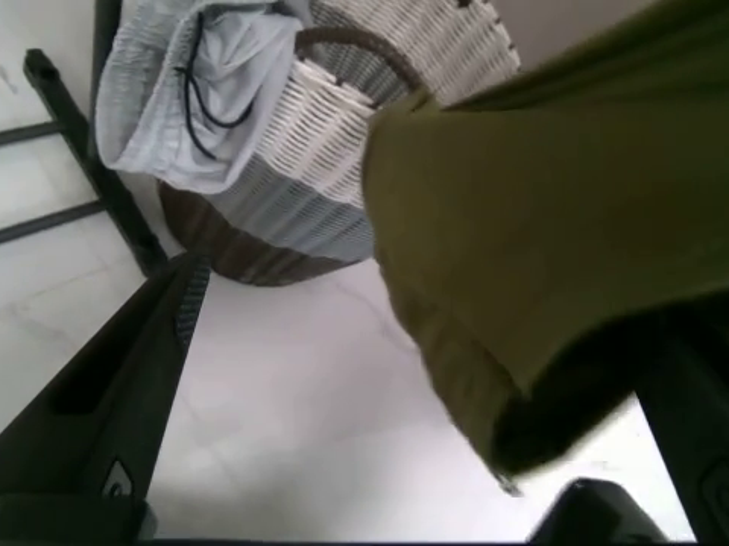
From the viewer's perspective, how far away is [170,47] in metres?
0.36

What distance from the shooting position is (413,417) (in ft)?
2.88

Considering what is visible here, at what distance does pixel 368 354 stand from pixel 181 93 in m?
0.58

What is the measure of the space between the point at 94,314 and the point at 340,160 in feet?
1.42

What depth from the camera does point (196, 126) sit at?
43.0 cm

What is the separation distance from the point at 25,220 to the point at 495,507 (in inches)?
35.26

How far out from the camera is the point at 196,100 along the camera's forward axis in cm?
41.4

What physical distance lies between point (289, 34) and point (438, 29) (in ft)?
1.14

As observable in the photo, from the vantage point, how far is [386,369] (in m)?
0.89

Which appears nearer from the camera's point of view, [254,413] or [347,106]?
[347,106]

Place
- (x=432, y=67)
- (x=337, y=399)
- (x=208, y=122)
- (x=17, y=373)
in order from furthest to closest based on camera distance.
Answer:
(x=337, y=399), (x=432, y=67), (x=17, y=373), (x=208, y=122)

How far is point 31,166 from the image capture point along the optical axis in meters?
0.71

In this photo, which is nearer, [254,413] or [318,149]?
[318,149]

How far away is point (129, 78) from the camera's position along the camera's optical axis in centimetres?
40.5

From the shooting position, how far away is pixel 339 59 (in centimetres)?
76.2

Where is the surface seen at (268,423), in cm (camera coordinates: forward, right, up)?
(75.0, -14.7, -23.2)

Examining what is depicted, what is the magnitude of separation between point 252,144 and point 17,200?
17.81 inches

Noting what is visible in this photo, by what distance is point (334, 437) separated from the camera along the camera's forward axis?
0.79m

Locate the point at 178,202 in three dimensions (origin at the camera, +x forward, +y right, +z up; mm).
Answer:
(687, -261, 100)

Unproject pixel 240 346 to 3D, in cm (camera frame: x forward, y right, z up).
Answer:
(77.1, -19.4, -11.6)

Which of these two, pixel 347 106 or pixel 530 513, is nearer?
pixel 347 106

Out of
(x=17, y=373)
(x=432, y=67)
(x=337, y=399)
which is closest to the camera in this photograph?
(x=17, y=373)

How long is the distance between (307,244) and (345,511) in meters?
0.42
